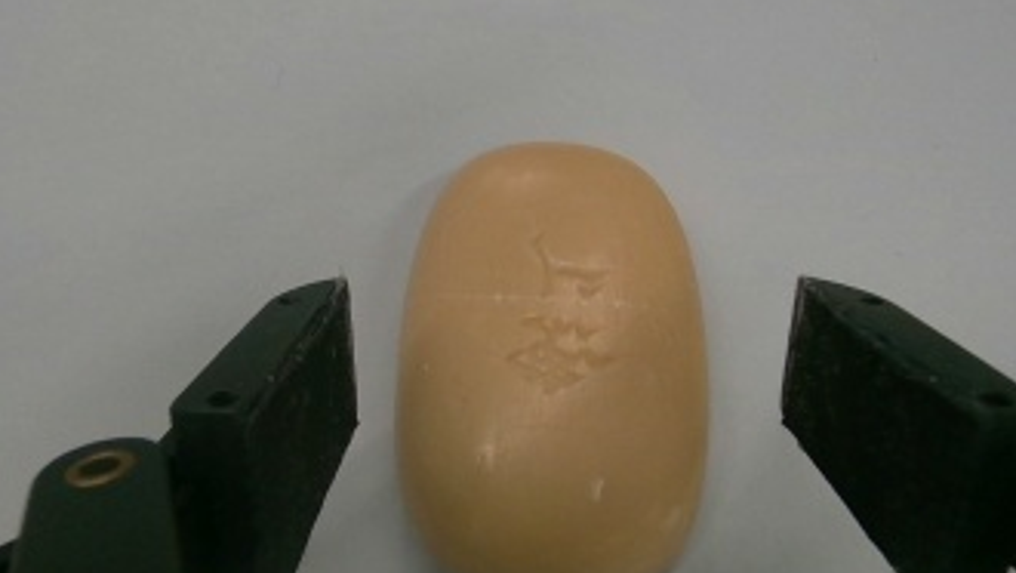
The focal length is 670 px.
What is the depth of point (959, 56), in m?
0.18
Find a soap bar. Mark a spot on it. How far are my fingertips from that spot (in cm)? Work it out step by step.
Where the fingertips would meet: at (559, 322), depth ~ 11.2 cm
Soap bar: at (555, 374), depth ~ 11.2 cm
Forward = object depth - fingertip depth = 11.2 - 11.2 = 0.0 cm
Right of the fingertips ~ -0.1 cm
Down from the fingertips ~ 0.9 cm
Straight-line distance = sqrt(forward**2 + right**2 + down**2) = sqrt(0.0**2 + (-0.1)**2 + 0.9**2) = 0.9 cm
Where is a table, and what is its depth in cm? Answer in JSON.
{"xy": [78, 100], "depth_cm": 17.2}
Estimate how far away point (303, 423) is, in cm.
7.9
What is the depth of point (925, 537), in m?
0.07
